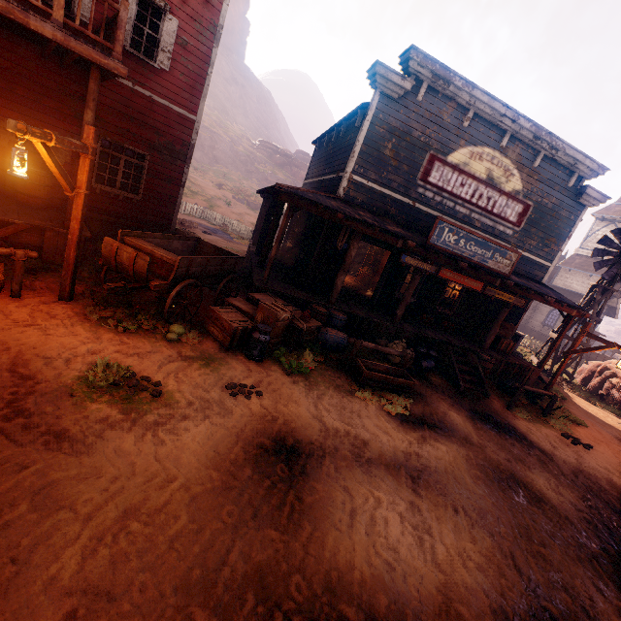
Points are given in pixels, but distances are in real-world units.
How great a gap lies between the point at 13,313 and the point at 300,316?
552cm

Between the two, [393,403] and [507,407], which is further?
[507,407]

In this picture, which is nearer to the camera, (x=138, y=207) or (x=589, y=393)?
(x=138, y=207)

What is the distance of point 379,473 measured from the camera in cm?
495

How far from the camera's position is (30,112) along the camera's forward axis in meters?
8.27

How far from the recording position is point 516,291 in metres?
10.9

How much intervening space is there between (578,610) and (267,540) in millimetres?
4109

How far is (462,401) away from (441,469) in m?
4.10

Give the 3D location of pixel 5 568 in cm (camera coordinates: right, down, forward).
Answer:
(-236, 200, 241)

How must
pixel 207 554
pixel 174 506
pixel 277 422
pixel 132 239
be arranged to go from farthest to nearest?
pixel 132 239 > pixel 277 422 > pixel 174 506 > pixel 207 554

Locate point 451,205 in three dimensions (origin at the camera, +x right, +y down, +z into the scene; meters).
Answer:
(5.23, -3.90, 11.49)

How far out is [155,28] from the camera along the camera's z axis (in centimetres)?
1204

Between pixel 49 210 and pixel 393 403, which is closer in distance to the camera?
pixel 393 403

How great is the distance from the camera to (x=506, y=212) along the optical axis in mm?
12023

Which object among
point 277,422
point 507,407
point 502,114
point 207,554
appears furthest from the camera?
point 502,114

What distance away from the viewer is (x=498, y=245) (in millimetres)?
10188

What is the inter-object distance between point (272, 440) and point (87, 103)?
822 centimetres

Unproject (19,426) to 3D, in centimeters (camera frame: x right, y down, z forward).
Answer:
(-330, 132, 353)

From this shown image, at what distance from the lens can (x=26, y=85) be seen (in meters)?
8.02

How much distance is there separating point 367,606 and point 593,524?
17.9 ft

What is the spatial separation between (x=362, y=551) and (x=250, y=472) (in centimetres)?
161

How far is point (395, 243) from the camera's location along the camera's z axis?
30.7 feet

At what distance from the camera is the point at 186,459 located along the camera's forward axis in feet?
12.8
